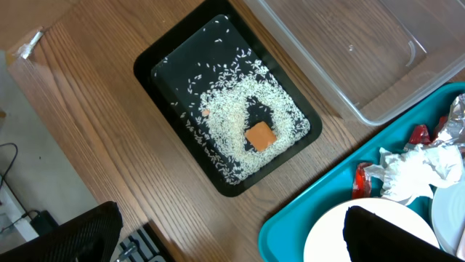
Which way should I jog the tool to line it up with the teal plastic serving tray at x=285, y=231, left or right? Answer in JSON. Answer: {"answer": "right"}
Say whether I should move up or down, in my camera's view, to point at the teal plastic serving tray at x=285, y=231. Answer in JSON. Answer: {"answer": "down"}
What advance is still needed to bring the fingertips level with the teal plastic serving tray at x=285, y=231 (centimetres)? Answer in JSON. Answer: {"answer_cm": 20.3}
